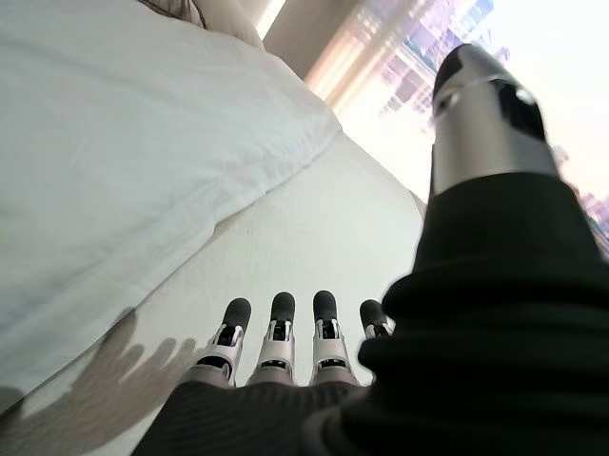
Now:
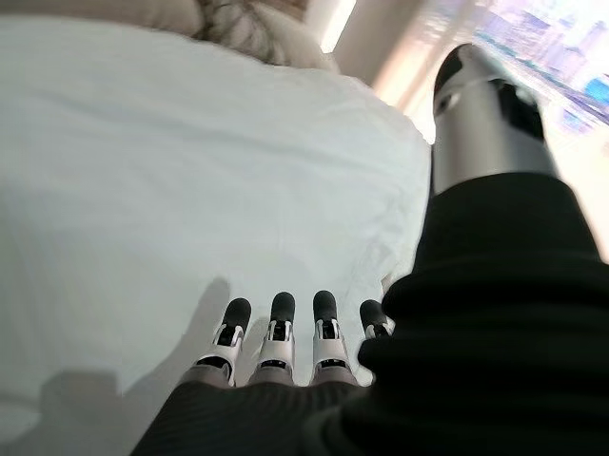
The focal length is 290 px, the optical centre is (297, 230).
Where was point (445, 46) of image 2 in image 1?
[377, 48]
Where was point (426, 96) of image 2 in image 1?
[358, 94]
